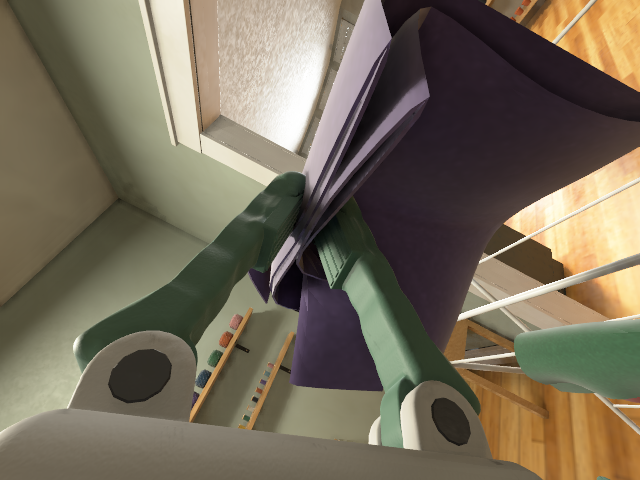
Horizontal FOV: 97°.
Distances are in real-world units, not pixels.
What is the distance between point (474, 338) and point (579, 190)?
125.5cm

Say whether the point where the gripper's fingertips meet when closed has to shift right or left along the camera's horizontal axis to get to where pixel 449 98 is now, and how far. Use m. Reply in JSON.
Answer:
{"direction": "right", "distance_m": 0.051}

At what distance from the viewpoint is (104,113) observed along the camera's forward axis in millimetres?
1394

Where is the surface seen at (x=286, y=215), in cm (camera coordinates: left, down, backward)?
(1.2, -0.9, -10.3)

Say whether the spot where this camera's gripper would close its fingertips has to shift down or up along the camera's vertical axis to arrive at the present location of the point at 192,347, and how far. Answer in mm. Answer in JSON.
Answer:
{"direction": "down", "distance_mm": 41}

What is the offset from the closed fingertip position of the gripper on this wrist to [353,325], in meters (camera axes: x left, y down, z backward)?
(-0.022, 0.060, -0.010)

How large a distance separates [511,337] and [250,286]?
1.681 m

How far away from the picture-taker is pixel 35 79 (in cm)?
128.2

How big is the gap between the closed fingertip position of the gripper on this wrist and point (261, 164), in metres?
1.165

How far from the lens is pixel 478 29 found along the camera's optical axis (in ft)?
0.319

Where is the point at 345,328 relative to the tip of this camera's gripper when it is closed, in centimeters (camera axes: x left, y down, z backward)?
(-1.8, 6.2, -1.1)

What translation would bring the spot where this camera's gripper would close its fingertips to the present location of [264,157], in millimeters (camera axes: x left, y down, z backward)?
(239, -345, -1118)

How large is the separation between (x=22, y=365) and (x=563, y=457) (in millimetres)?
2781

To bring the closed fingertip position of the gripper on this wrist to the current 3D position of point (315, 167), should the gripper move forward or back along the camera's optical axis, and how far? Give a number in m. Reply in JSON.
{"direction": "back", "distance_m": 0.033}

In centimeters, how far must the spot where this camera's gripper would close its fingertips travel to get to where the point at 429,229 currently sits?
8.3

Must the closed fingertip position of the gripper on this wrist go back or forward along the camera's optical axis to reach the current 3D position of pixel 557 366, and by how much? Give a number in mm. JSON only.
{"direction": "forward", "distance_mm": 300}

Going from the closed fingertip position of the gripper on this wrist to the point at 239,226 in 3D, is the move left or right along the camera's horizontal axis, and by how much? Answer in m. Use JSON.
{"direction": "left", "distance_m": 0.021}

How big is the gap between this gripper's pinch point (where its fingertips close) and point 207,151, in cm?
131.6

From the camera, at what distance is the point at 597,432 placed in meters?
1.226

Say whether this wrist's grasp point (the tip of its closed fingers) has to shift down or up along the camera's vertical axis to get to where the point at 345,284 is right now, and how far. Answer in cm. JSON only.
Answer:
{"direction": "down", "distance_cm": 3.4}
